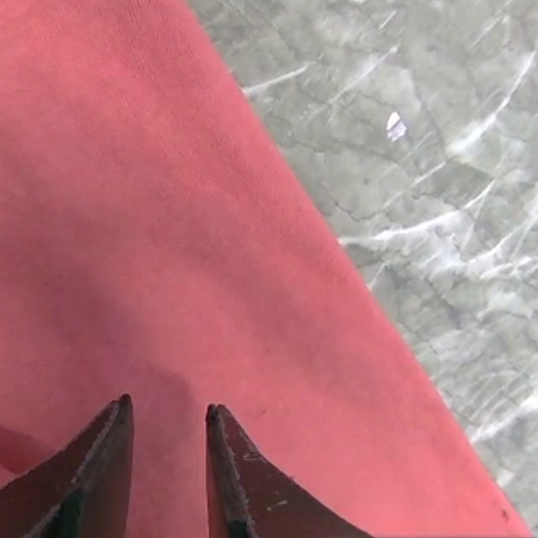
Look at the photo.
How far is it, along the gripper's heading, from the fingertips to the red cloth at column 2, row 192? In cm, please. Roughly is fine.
4
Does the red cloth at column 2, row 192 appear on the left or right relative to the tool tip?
left
